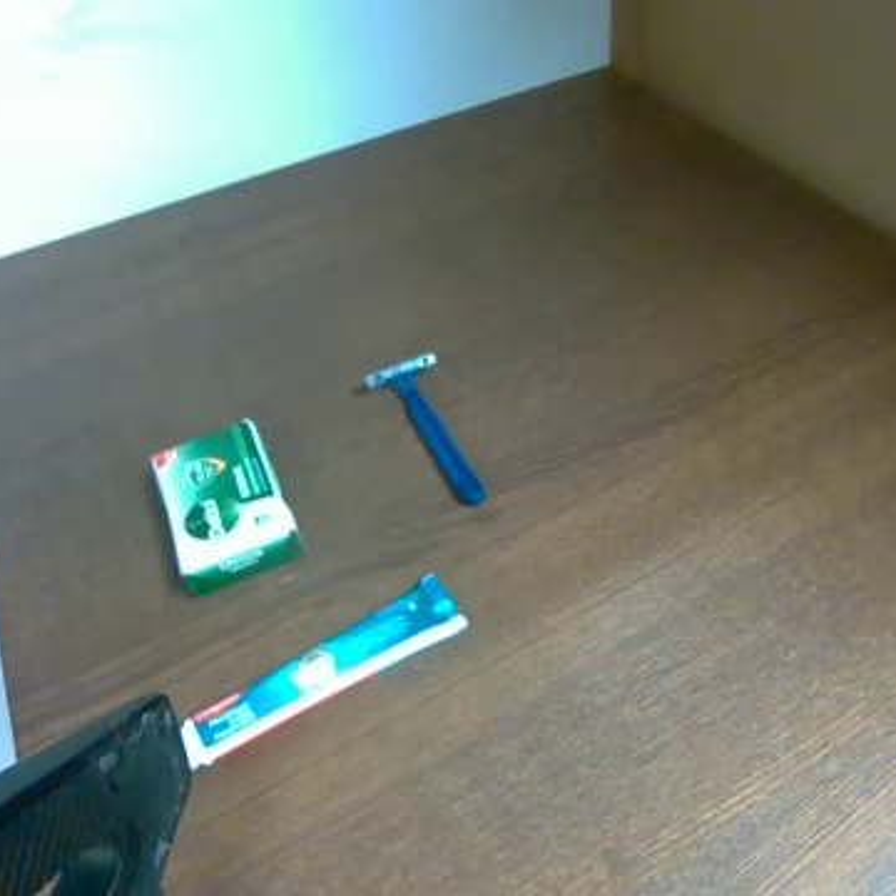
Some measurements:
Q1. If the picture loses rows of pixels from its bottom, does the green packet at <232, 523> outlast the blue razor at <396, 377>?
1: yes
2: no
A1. 2

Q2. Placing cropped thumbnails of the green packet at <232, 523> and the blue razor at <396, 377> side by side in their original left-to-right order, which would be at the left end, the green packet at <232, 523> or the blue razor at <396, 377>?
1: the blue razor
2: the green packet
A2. 2

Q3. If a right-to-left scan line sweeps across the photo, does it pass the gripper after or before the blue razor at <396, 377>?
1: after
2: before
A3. 2

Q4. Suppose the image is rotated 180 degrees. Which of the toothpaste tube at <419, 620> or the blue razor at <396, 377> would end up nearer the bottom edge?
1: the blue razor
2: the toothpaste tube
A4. 1

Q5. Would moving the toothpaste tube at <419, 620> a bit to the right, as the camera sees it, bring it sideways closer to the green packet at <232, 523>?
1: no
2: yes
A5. 1

